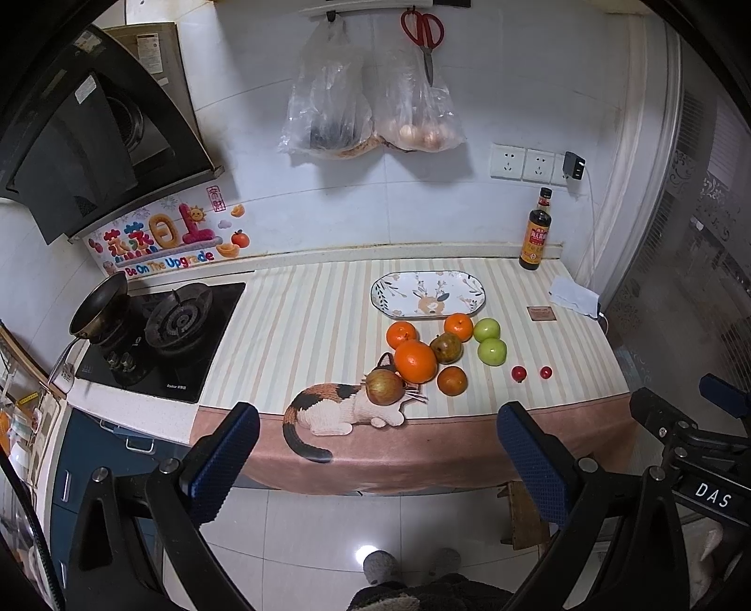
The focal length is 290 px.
Input: Along its longest axis, how long is the deer-print plate? Answer in centimeters.
Output: Somewhere around 28.8 centimetres.
Input: I want to know how far the gas stove is from the camera. Answer in centimeters.
Output: It's 66.8 centimetres away.
